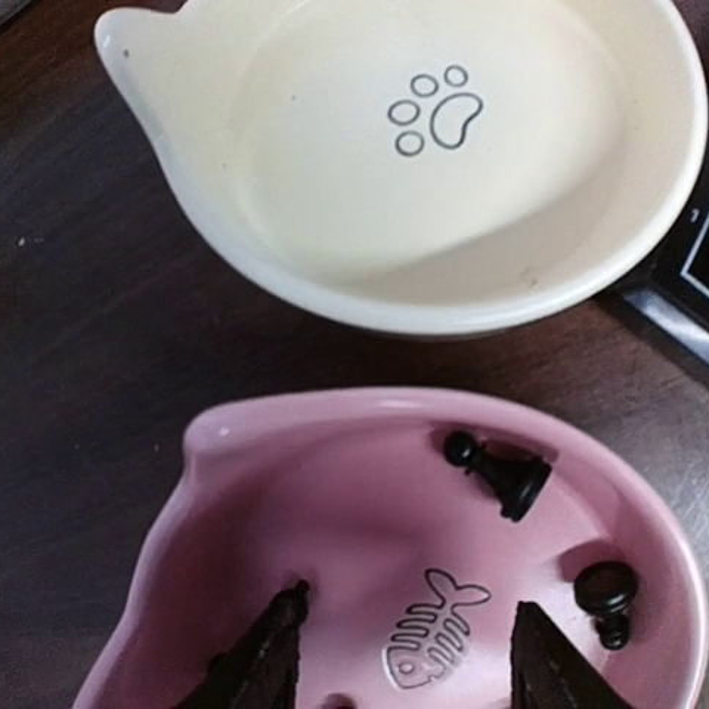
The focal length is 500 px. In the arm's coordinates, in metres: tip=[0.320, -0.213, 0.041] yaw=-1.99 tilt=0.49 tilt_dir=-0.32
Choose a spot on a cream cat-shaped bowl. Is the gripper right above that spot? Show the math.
Cream cat-shaped bowl: at (411, 166)
Where the gripper would land: (411, 587)
Gap right in the image ~ 0.000 m
Gap up in the image ~ 0.105 m
Image right, in the arm's axes = (cos(yaw), sin(yaw)) = (cos(-1.99), sin(-1.99)) = (-0.407, -0.913)
Image up, in the arm's axes = (-sin(yaw), cos(yaw)) = (0.913, -0.407)
Move = gap right * image right + gap up * image up = 0.000 * (-0.407, -0.913) + 0.105 * (0.913, -0.407) = (0.096, -0.043) m
Goal = tip + move = (0.320, -0.213) + (0.096, -0.043) = (0.416, -0.256) m
Length of the move = sqrt(0.096**2 + (-0.043)**2) = 0.105 m
Lined up (within 0.02 m)? 0.105 >= 0.02, so no
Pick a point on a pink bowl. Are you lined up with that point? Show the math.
Pink bowl: at (330, 488)
Where the gripper would land: (411, 587)
Gap right in the image ~ -0.019 m
Gap up in the image ~ 0.025 m
Image right, in the arm's axes = (cos(yaw), sin(yaw)) = (cos(-1.99), sin(-1.99)) = (-0.407, -0.913)
Image up, in the arm's axes = (-sin(yaw), cos(yaw)) = (0.913, -0.407)
Move = gap right * image right + gap up * image up = -0.019 * (-0.407, -0.913) + 0.025 * (0.913, -0.407) = (0.031, 0.007) m
Goal = tip + move = (0.320, -0.213) + (0.031, 0.007) = (0.351, -0.206) m
Length of the move = sqrt(0.031**2 + 0.007**2) = 0.032 m
Lined up (within 0.02 m)? 0.032 >= 0.02, so no
